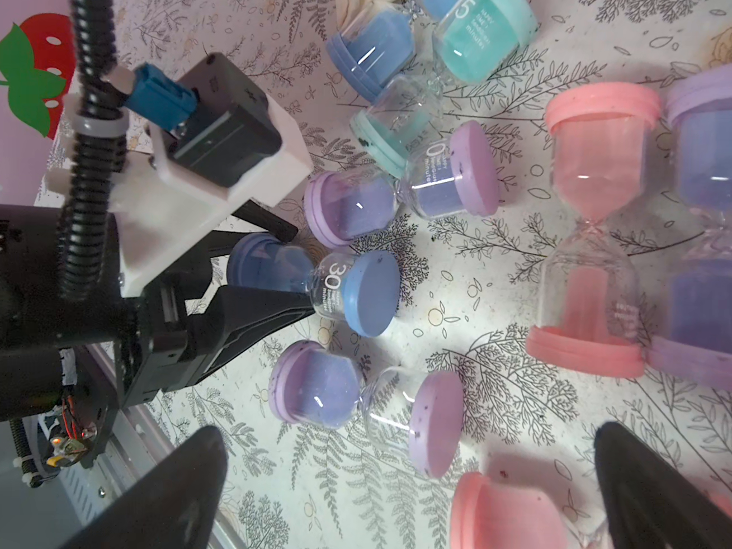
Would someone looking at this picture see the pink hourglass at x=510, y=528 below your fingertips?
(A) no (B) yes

(B) yes

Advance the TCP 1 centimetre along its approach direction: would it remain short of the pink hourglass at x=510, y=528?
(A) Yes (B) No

(A) Yes

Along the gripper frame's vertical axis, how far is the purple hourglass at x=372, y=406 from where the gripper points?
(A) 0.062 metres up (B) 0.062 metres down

(B) 0.062 metres down

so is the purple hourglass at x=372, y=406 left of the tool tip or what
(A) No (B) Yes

(B) Yes

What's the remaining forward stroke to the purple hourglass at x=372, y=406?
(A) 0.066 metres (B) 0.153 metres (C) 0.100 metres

(A) 0.066 metres

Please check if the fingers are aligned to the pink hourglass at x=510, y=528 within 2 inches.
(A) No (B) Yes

(A) No

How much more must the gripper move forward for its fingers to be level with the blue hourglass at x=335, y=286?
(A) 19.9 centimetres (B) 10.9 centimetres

(B) 10.9 centimetres

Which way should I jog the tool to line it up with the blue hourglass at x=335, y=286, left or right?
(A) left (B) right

(A) left

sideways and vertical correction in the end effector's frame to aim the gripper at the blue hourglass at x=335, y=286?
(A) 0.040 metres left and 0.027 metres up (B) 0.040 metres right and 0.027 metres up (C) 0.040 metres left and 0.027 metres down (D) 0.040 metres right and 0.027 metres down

(C) 0.040 metres left and 0.027 metres down

